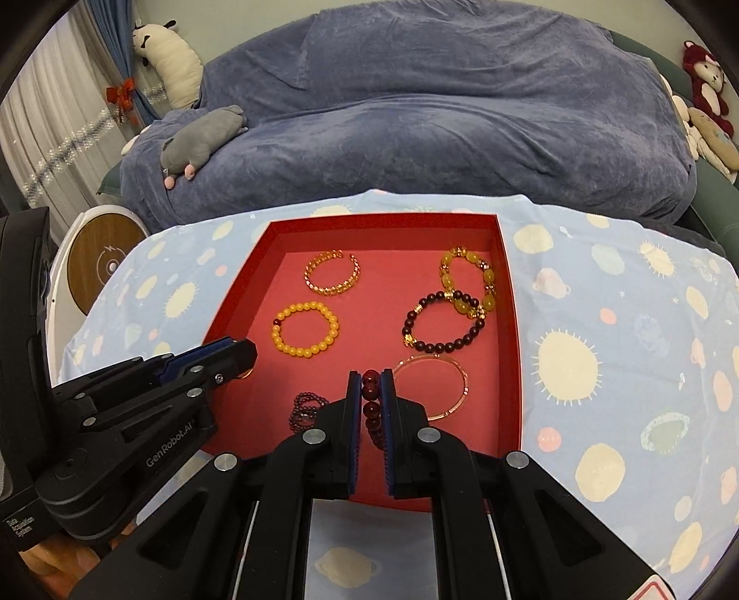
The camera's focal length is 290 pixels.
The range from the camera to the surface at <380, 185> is 0.738 metres.
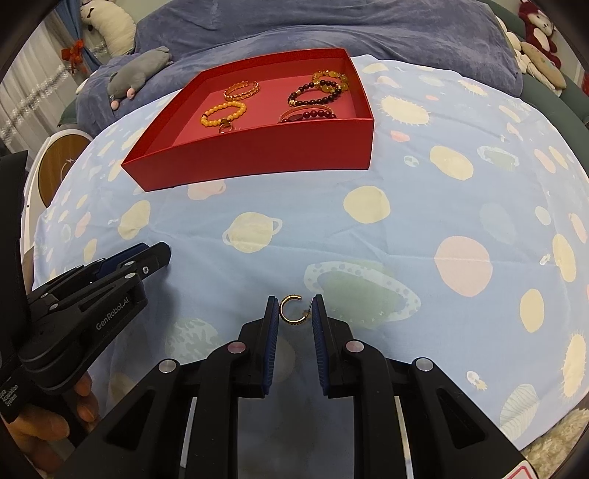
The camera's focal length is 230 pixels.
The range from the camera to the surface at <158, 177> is 0.193 metres.
